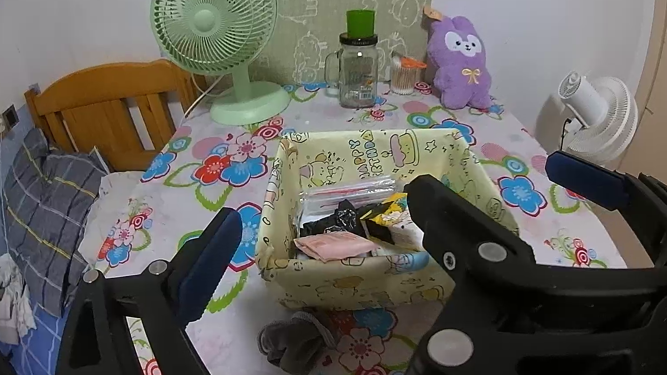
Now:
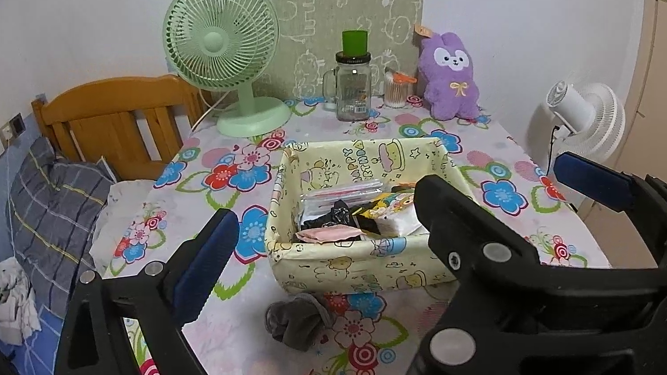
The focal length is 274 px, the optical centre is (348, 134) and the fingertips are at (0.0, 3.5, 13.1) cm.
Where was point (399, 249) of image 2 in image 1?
[419, 266]
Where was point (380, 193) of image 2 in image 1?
[393, 192]
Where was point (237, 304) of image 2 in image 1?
[228, 318]
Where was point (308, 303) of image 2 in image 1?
[307, 323]
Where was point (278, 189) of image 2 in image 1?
[273, 189]
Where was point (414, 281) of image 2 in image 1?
[431, 295]
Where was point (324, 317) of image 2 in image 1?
[326, 338]
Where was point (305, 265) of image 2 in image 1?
[305, 284]
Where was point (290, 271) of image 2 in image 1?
[286, 289]
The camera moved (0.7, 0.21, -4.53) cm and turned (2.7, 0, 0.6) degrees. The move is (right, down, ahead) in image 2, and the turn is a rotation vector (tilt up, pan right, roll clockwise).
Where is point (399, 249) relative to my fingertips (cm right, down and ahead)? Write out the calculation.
In image 1: (419, 266)
Lens distortion: too large to triangulate
Depth: about 20.2 cm
Right of the camera: about 4.1 cm
Down from the camera: about 9.2 cm
From the fingertips = (right, down, depth) - fingertips = (4.1, 9.2, 20.2) - (0.0, 3.5, 13.1) = (4.1, 5.7, 7.1) cm
Between the fingers? no
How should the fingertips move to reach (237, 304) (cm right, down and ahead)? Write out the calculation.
In image 1: (228, 318)
Lens distortion: too large to triangulate
Depth: about 23.2 cm
Right of the camera: about -11.8 cm
Down from the camera: about 18.1 cm
From the fingertips = (right, down, depth) - fingertips = (-11.8, 18.1, 23.2) - (0.0, 3.5, 13.1) = (-11.8, 14.6, 10.1) cm
Between the fingers? no
